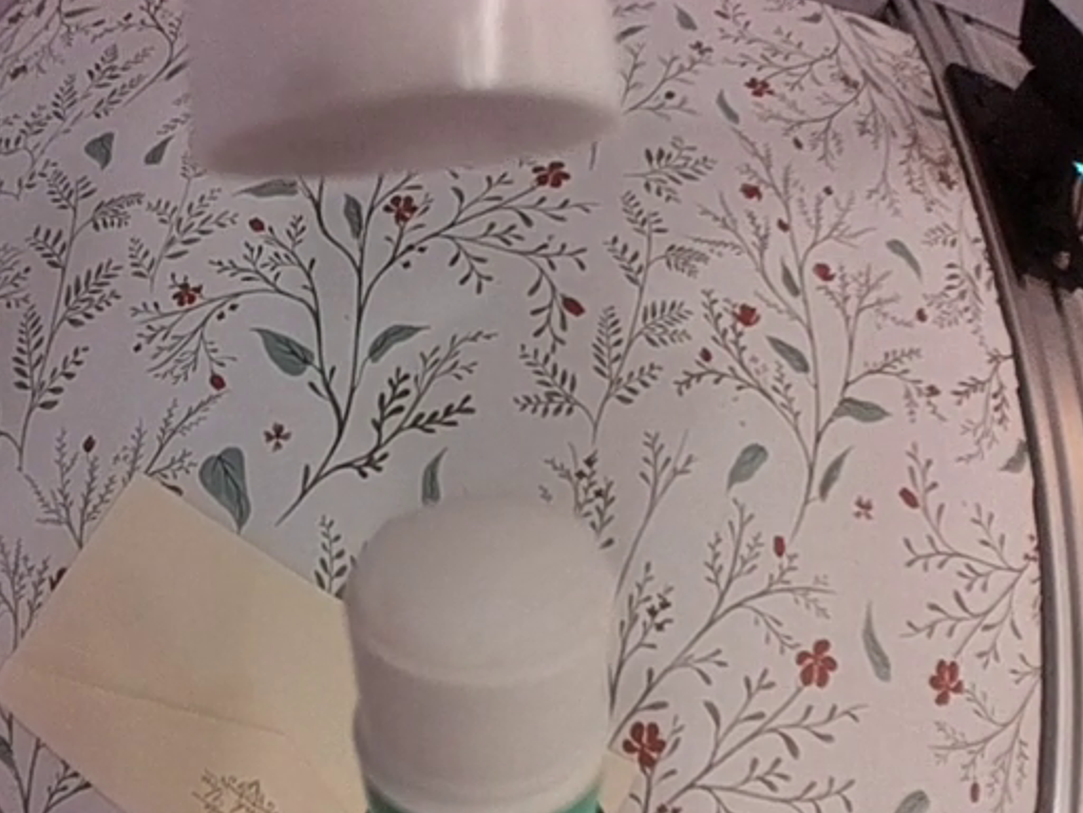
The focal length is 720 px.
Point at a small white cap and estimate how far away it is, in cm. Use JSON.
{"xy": [478, 600], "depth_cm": 4.1}
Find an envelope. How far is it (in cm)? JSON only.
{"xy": [182, 668], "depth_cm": 23.5}
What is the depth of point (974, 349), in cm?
30.4
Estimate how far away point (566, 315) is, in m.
0.299
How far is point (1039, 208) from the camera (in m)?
0.336
